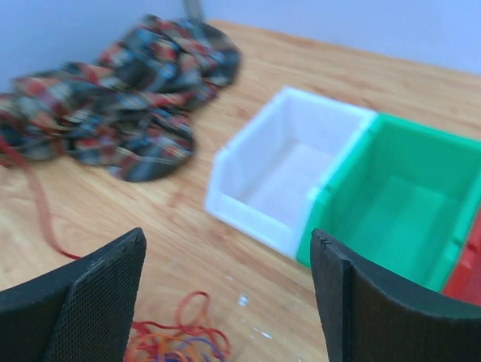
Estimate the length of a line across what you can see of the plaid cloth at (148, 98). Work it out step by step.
Actual size ≈ 38.9 cm
Edge pixels: (27, 158), (239, 54)
Apparent size = √((239 − 27)² + (158 − 54)²) = 236 px
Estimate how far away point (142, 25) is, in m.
0.569
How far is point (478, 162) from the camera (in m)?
0.336
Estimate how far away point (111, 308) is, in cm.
11.0
